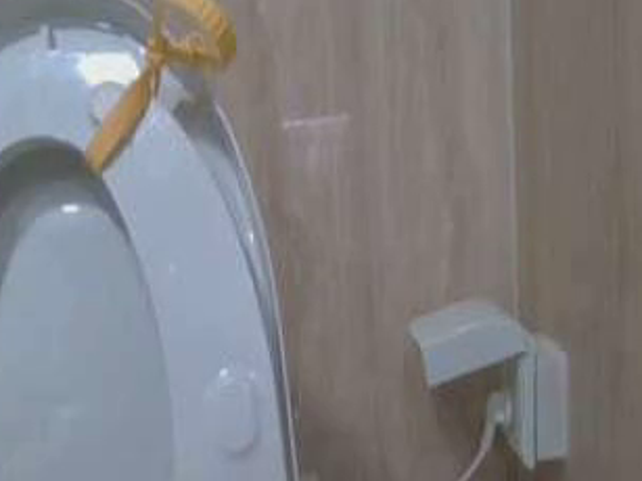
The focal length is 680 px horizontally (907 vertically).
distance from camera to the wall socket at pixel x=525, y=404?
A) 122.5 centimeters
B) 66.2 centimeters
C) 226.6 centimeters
B
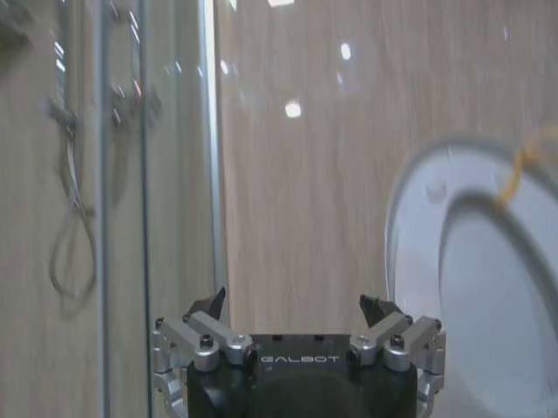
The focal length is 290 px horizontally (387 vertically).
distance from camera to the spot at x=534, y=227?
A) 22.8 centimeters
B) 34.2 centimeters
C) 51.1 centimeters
C
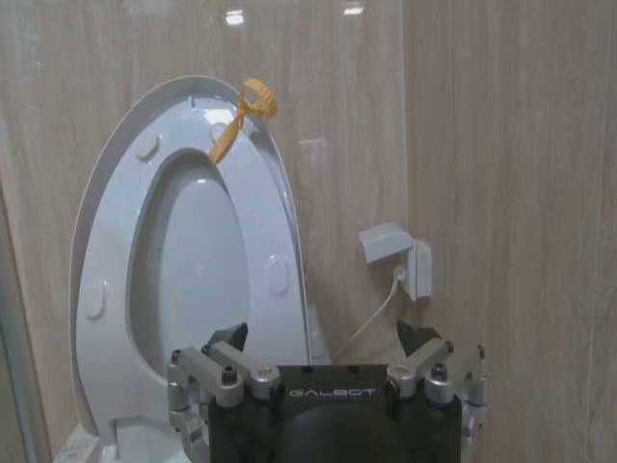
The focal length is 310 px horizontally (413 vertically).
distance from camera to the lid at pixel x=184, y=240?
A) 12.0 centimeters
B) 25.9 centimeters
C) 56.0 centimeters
C
